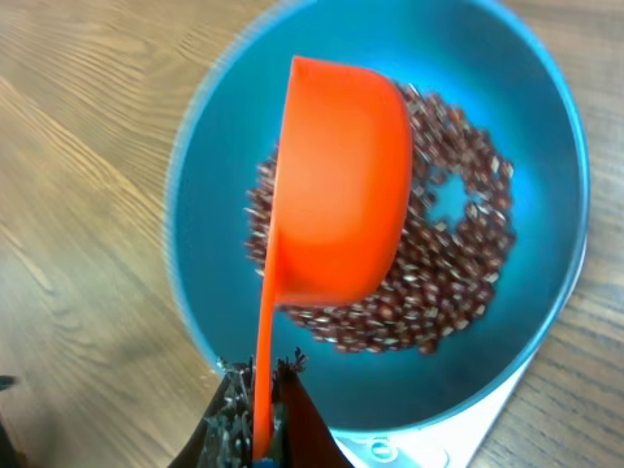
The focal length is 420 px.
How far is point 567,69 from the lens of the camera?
21.3 centimetres

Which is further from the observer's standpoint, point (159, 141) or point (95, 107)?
point (95, 107)

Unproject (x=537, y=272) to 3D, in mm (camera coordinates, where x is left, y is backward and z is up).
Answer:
(-77, -151, -13)

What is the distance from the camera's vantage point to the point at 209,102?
0.195 metres

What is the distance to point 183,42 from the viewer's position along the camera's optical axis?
0.364 meters

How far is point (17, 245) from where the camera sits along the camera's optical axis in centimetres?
50.2

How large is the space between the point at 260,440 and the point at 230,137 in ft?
0.564

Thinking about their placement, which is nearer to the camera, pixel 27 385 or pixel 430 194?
pixel 430 194

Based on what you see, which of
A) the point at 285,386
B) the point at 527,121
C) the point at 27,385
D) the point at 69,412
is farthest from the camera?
the point at 27,385

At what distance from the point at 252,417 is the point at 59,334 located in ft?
1.502

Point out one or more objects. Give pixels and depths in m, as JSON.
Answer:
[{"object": "scoop", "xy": [341, 182], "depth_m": 0.096}, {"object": "bowl", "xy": [536, 338], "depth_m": 0.117}, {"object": "beans", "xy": [458, 247], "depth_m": 0.184}]

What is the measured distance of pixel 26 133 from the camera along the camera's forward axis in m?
0.516

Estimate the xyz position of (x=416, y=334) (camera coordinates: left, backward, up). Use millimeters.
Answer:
(-45, -191, -44)

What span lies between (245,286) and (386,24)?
0.137 m

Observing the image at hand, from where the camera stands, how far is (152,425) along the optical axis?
1.126 feet

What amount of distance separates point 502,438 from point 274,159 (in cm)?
18.0

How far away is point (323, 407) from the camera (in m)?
0.163

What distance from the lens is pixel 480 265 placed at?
0.181 meters
